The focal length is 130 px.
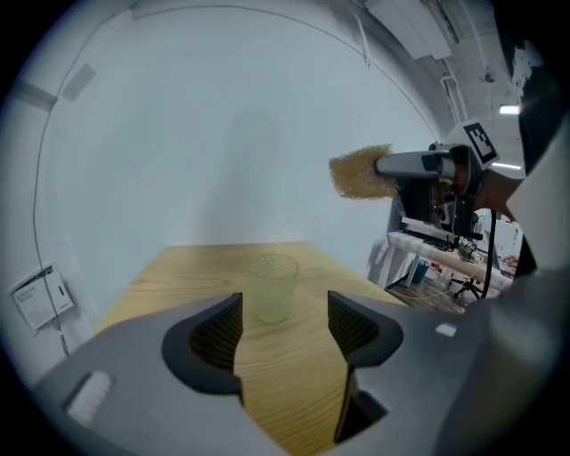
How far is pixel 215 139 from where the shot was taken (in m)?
0.40

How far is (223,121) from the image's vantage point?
1.296 ft

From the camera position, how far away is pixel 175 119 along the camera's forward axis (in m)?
0.33

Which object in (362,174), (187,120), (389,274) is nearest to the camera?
(362,174)

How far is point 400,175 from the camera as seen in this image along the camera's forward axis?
126mm

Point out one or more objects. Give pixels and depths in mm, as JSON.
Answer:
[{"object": "table", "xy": [177, 276], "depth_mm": 271}, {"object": "scrubber", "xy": [360, 174], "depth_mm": 154}, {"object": "cup", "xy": [272, 288], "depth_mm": 160}]

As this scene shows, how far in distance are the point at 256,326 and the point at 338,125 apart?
829mm

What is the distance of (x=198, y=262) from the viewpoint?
0.36 m

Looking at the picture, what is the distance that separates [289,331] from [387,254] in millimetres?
869

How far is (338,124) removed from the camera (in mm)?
554

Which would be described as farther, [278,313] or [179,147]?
[179,147]

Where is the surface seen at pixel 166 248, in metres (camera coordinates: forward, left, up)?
(0.402, 0.432, -0.082)

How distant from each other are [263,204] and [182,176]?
320mm

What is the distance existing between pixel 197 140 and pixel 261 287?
1.720ft

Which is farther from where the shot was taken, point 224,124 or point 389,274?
point 389,274

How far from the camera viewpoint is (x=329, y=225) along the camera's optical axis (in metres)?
0.67

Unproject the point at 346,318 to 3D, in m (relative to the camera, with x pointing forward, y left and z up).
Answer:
(0.064, -0.036, -0.052)

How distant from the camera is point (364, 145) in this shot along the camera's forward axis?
635 mm
